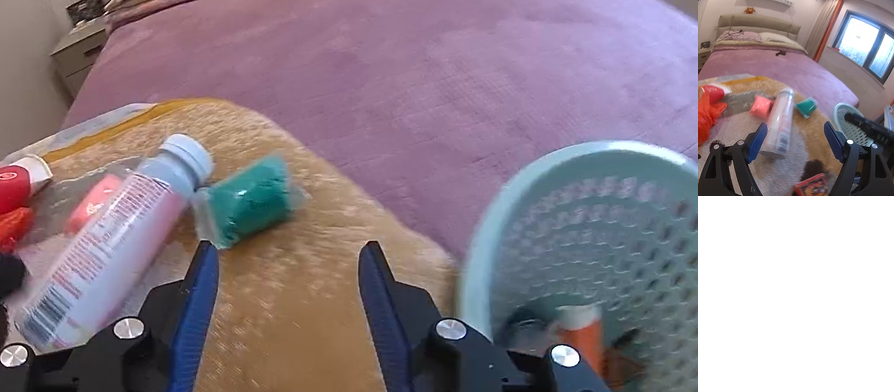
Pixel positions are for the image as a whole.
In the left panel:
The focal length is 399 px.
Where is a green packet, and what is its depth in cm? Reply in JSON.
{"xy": [249, 204], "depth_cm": 22.7}
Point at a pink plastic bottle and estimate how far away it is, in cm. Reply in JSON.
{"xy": [113, 243], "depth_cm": 21.0}
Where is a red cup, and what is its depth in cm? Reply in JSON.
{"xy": [6, 189], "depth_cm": 29.2}
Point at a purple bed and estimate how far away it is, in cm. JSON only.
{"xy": [454, 50], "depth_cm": 71.1}
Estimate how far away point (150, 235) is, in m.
0.225
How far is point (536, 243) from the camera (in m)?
0.283
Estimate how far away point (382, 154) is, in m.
0.549
